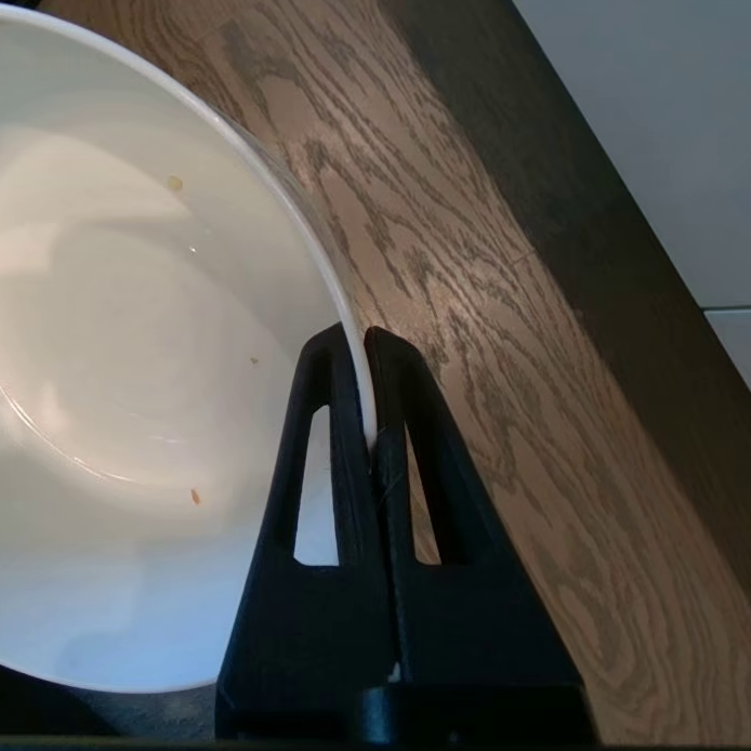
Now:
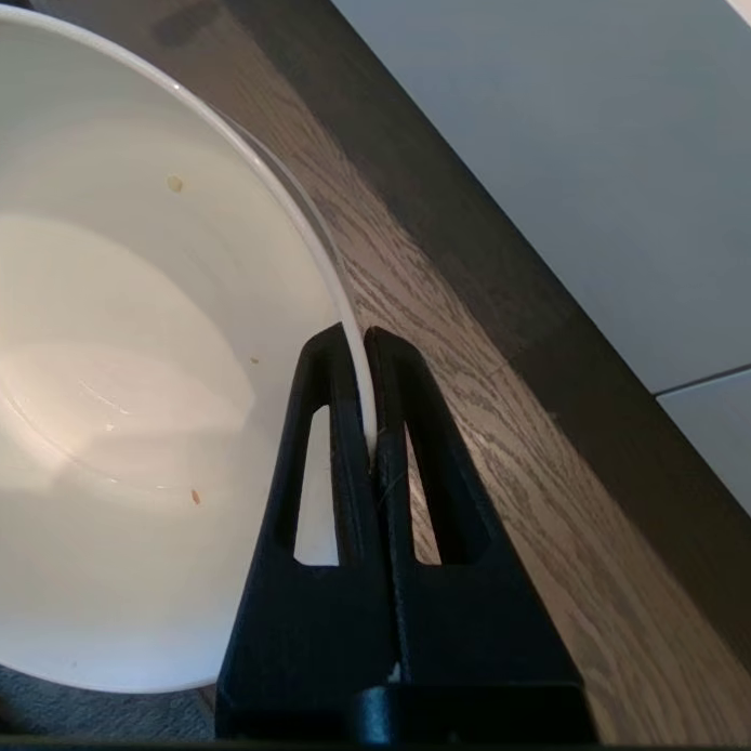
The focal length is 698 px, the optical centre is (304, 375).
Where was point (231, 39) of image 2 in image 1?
out of view
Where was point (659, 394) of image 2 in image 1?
[706, 309]
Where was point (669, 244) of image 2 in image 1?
out of view
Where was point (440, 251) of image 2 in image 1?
[470, 111]
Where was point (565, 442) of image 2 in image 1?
[588, 343]
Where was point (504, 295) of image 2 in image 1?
[540, 170]
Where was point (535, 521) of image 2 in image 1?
[544, 427]
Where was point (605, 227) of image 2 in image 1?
[687, 108]
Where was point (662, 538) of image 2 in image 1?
[678, 451]
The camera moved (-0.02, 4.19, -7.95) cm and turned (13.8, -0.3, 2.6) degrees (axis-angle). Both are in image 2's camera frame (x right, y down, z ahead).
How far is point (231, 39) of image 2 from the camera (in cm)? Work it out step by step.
Match in image 1: out of view, so can't triangulate
Estimated depth: about 76.7 cm
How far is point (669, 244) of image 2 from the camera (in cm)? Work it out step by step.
Match in image 1: out of view, so can't triangulate
Estimated depth: about 44.8 cm
